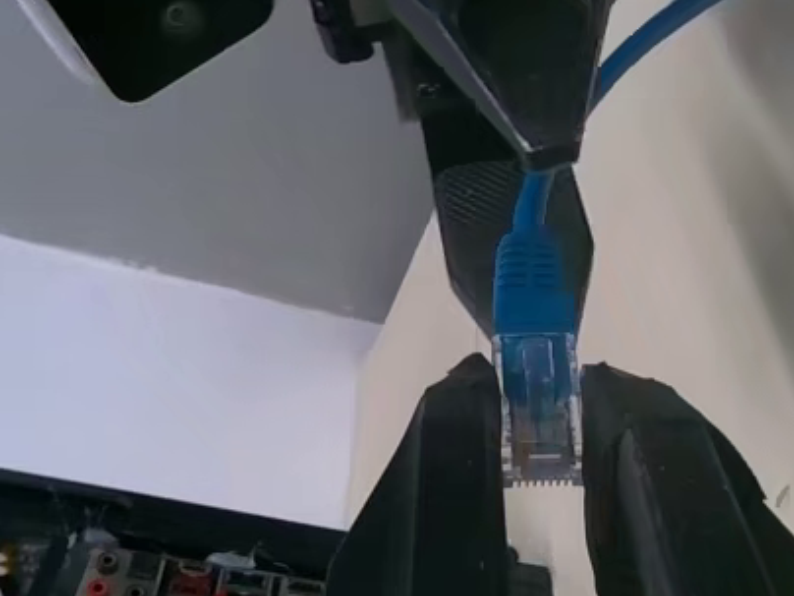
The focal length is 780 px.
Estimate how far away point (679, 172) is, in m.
0.29
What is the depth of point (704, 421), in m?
0.08
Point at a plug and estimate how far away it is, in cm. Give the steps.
Position in the image: (535, 378)
Opposite edges: (494, 357), (574, 354)
Apparent size = √((574 - 494)² + (357 - 354)²) = 80 px
Physical size ≈ 1.0 cm
Distance = focal length × physical size / apparent size = 780 × 1.0 / 80 = 9.8 cm
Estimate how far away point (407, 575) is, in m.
0.06
